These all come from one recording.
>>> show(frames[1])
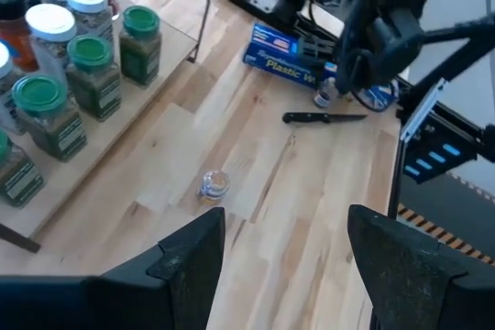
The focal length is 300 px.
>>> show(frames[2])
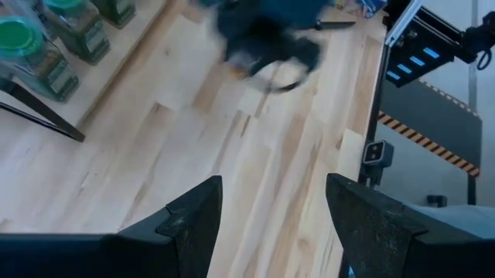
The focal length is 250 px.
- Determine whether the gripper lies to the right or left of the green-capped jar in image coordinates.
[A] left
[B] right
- B
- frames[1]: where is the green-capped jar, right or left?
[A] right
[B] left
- B
